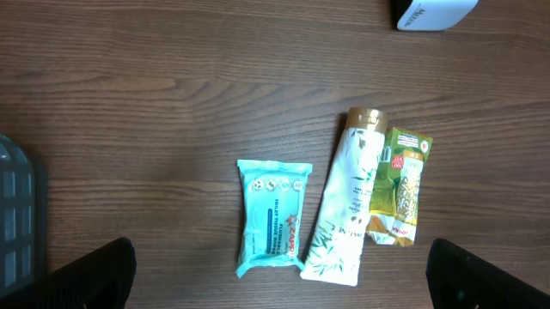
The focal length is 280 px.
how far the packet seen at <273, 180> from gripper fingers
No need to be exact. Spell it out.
twenty-two centimetres
